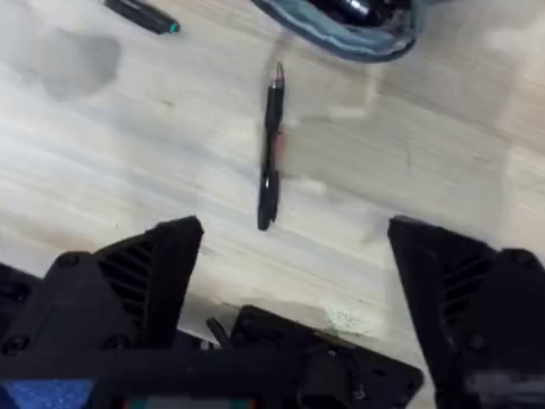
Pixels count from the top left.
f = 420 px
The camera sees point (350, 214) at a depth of 0.358 metres.
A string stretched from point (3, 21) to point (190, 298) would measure 0.292 metres.
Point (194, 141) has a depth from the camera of 0.356 metres.
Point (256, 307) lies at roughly 0.423 metres from the camera.
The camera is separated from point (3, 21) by 0.342 metres.
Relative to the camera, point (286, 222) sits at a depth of 0.373 metres.
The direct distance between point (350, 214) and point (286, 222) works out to 0.057 metres.
